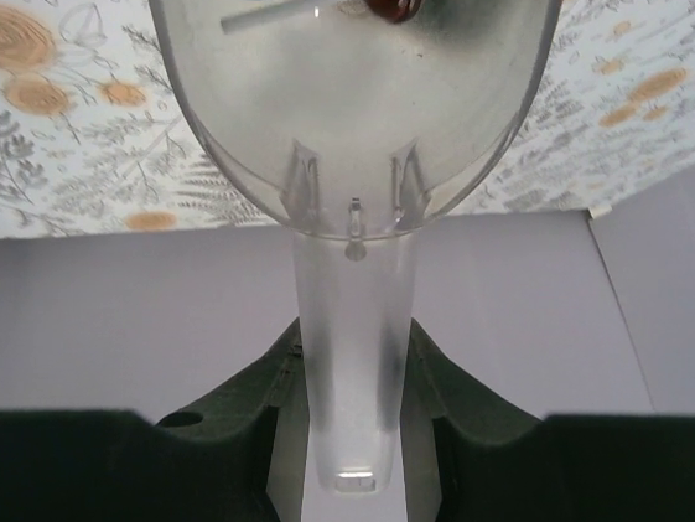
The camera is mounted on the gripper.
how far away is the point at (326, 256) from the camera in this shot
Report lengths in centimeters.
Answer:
10.0 cm.
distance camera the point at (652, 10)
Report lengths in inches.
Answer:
10.4 in.
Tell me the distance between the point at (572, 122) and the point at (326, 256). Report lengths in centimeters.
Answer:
35.3 cm.
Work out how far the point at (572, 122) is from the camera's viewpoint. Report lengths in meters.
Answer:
0.381 m.
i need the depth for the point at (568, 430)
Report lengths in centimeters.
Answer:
3.3 cm.
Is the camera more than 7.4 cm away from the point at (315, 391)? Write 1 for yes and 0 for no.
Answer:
1
